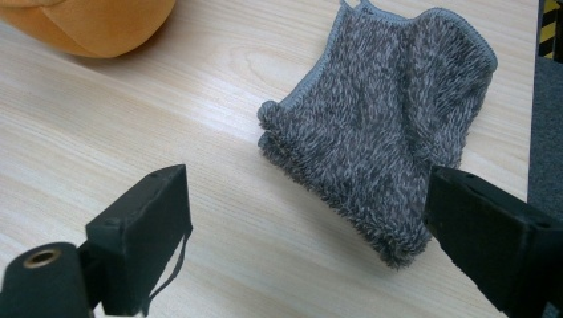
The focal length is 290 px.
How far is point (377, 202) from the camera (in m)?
0.15
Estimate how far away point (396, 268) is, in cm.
16.2
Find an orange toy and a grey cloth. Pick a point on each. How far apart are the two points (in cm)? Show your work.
Orange toy: pixel (93, 23), depth ≈ 16.9 cm
Grey cloth: pixel (391, 139), depth ≈ 16.4 cm
Gap across the image ≈ 18.6 cm
Depth gap = 16.9 - 16.4 = 0.5 cm
Total distance = sqrt(gap across the image^2 + depth gap^2) = sqrt(18.6^2 + 0.5^2) = 18.6 cm
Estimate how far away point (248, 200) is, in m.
0.18
